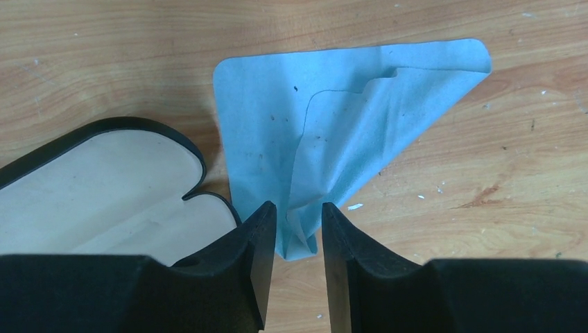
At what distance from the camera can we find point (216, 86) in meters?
0.152

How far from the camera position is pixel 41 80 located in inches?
5.95

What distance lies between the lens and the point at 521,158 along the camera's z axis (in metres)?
0.166

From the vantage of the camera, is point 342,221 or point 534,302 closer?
point 534,302

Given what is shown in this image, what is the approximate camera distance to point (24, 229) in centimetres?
17.4

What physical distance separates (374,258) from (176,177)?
12.5 centimetres

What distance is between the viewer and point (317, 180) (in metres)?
0.154

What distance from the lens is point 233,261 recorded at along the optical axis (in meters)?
0.075

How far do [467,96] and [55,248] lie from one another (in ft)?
0.824

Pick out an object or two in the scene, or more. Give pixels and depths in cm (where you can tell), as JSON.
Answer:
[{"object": "open glasses case", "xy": [104, 201]}, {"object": "blue cleaning cloth", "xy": [347, 118], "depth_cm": 15.2}]

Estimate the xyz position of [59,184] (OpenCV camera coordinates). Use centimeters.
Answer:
(-13.5, 0.8, 16.6)

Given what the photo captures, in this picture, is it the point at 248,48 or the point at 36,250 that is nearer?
the point at 248,48

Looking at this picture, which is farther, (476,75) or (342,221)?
(476,75)

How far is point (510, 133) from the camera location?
0.532ft

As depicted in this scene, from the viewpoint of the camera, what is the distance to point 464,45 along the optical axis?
0.148 metres

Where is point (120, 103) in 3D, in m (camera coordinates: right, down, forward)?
(-0.093, -0.034, 0.155)

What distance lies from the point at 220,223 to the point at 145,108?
74 millimetres

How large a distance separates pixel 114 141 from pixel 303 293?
140 mm
